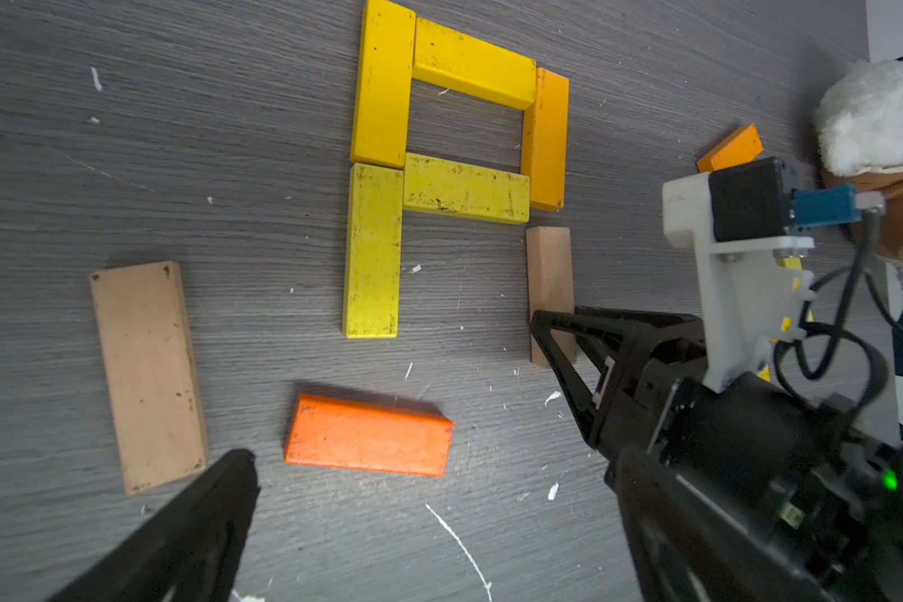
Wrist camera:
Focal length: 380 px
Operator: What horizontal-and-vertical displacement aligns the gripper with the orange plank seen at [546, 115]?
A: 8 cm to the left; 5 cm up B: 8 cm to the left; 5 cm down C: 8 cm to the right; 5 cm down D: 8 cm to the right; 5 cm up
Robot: D
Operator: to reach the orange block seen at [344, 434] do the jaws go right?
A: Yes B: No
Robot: B
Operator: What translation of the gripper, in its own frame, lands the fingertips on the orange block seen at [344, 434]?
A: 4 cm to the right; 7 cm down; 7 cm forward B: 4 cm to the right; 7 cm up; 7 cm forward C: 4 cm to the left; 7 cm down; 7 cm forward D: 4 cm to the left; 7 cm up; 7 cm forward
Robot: C
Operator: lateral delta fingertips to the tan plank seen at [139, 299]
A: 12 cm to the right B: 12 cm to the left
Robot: B
